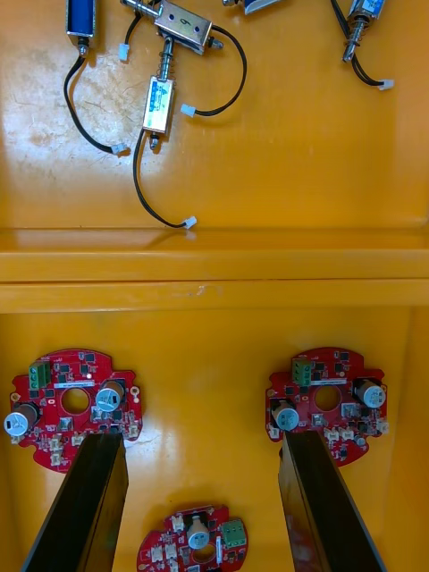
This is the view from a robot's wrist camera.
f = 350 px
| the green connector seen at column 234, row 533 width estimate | 0.017 meters. |
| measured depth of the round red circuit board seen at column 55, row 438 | 0.246 meters. |
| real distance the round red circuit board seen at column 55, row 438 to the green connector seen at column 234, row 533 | 0.158 meters. |
